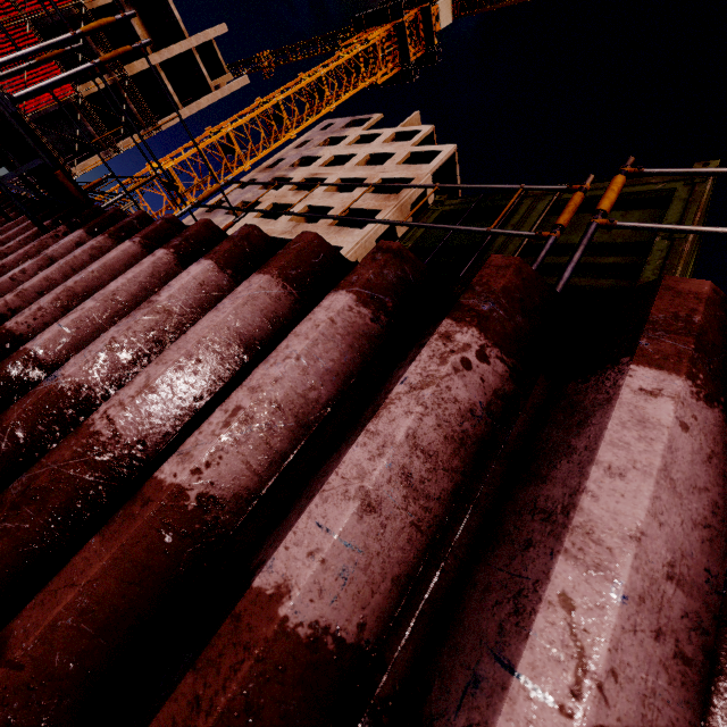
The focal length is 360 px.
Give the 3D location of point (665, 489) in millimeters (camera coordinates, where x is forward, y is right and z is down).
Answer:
(709, 589, 245)

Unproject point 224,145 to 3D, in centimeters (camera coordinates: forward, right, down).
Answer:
(2570, -984, -1538)

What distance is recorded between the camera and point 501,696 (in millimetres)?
579

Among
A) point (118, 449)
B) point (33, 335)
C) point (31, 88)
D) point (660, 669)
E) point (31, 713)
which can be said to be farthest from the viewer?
point (31, 88)

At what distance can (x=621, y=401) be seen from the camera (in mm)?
826

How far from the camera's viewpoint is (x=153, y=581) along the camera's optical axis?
96 centimetres

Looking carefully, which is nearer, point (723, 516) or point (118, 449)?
point (723, 516)

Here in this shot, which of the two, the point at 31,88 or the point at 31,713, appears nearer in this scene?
the point at 31,713

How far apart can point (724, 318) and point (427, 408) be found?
0.80m

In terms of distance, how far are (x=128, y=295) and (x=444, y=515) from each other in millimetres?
2096

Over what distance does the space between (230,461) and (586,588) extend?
3.02ft

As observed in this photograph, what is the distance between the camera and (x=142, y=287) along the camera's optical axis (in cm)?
212

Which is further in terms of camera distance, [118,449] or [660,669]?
[118,449]

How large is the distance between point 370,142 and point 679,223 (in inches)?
1472

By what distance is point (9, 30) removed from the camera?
2395cm

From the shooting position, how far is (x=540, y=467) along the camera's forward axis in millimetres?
868

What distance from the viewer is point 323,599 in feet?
2.52

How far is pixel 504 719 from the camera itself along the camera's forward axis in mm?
557

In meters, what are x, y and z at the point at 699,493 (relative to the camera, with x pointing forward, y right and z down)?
(0.73, 0.68, 0.26)

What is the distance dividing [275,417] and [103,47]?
1571 inches

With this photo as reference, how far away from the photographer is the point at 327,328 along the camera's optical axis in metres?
1.32

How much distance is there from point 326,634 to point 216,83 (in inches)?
2165

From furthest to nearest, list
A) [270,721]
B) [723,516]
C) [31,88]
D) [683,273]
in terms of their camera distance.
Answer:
[31,88], [683,273], [723,516], [270,721]
